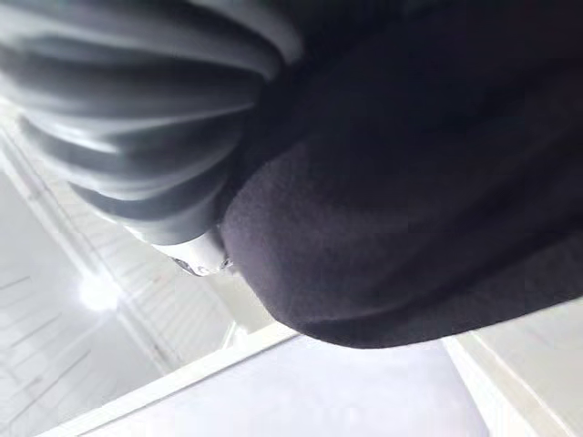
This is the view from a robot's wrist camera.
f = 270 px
Input: please estimate depth for the point at 438,35
a: 13.9 cm
b: 3.1 cm
c: 29.2 cm
d: 6.6 cm
Output: d
Input: Estimate depth: the point at 375,55.
a: 2.6 cm
b: 4.0 cm
c: 1.6 cm
d: 6.3 cm
Output: d
Input: Report the depth value at the point at 489,180.
a: 3.6 cm
b: 14.4 cm
c: 7.2 cm
d: 28.7 cm
Output: c
Input: I'd like the distance from the camera to the point at 378,141.
a: 25.9 cm
b: 6.4 cm
c: 12.9 cm
Output: b
Input: how far apart the point at 489,180 and the point at 378,141
a: 1.6 cm
b: 2.3 cm
c: 5.0 cm
d: 3.4 cm
Output: d
Input: what depth is the point at 425,177 at
a: 1.7 cm
b: 3.4 cm
c: 0.9 cm
d: 6.8 cm
Output: d
